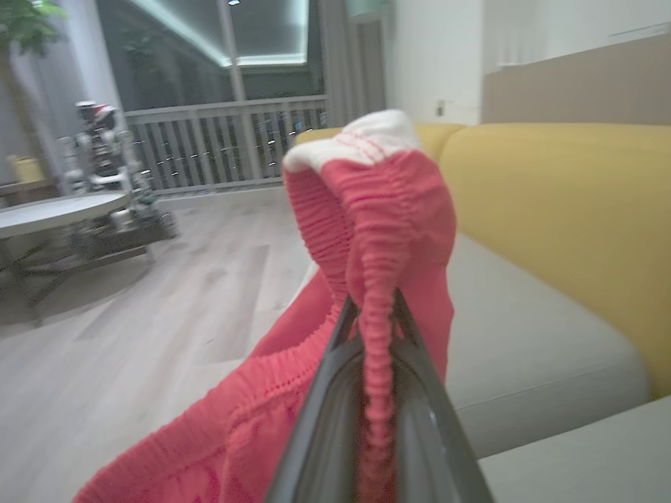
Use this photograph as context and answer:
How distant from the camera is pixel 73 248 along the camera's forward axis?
2.502m

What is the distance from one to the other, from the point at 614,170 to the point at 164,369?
141.9 centimetres

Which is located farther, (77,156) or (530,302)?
(77,156)

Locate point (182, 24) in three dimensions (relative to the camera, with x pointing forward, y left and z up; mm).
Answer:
(3472, 1469, 2189)

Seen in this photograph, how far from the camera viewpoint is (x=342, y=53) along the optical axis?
3.344 metres

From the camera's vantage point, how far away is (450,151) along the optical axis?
4.500ft

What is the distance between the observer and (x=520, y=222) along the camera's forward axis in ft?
3.004

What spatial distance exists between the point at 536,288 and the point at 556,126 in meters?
0.478

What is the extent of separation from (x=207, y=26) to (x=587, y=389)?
417.0 cm

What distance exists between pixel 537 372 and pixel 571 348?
9.3cm

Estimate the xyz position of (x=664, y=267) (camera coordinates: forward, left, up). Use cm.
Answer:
(51.2, -56.2, -2.6)

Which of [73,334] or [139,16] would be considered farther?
[139,16]

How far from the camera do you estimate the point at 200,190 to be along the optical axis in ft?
12.840

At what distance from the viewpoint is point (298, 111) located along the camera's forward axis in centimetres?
368.7

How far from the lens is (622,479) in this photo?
0.985ft

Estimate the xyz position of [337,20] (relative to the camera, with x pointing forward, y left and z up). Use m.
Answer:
(3.251, -0.029, 2.161)

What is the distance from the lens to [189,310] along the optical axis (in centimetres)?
162.7

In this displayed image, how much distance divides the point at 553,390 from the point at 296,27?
3.922 m

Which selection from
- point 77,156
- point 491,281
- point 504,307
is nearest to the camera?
point 504,307

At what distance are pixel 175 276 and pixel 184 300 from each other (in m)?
0.358

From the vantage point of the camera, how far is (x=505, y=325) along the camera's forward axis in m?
0.597

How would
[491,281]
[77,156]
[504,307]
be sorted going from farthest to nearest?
[77,156], [491,281], [504,307]

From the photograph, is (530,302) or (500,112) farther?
(500,112)
